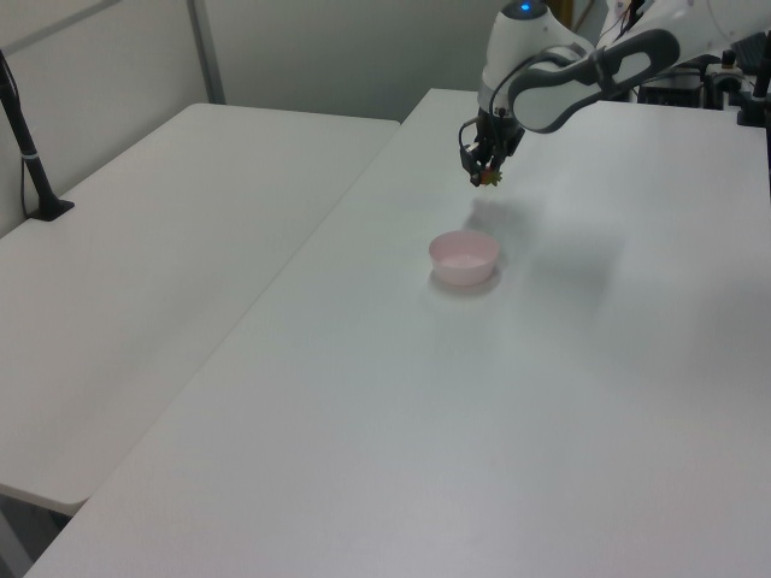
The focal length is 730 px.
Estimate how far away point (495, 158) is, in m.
1.39
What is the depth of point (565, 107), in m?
1.07
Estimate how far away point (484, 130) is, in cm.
127.7
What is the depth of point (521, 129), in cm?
134.6
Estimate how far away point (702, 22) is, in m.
0.94
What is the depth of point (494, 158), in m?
1.39
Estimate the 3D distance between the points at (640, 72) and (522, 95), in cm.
16.9
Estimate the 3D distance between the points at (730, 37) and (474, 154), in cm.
46.0
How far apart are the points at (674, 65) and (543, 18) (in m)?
0.22
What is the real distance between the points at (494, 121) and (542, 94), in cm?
19.1
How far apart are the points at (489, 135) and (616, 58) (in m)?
0.32
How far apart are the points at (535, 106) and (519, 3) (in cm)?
18.1
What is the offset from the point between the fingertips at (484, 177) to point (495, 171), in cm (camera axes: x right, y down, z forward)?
2.0, -1.1, -0.2
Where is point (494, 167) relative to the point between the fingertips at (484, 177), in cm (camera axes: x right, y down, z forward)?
1.8, -1.8, -0.4
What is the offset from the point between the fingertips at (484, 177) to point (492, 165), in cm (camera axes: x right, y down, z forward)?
1.4, -2.3, -0.1
